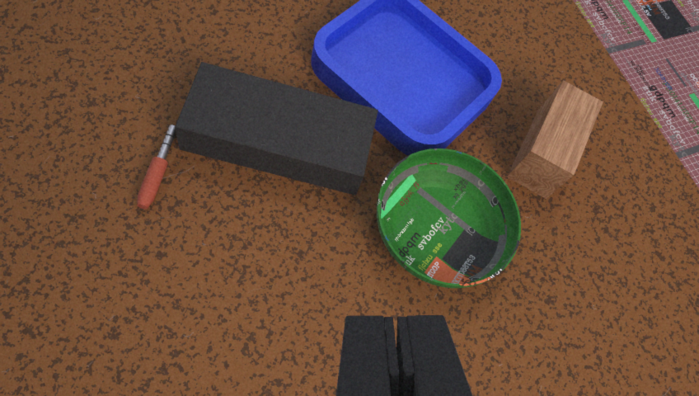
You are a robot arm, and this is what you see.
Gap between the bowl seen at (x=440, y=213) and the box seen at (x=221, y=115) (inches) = 0.6 in
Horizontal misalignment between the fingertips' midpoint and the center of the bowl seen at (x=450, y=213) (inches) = 6.4 in
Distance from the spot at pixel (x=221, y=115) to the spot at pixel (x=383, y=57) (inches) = 6.0 in
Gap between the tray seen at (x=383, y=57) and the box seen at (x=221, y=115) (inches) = 0.2 in
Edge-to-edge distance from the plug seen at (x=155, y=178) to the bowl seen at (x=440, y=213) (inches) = 6.0 in
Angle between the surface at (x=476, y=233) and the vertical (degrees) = 90 deg
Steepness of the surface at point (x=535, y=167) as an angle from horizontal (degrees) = 90 deg
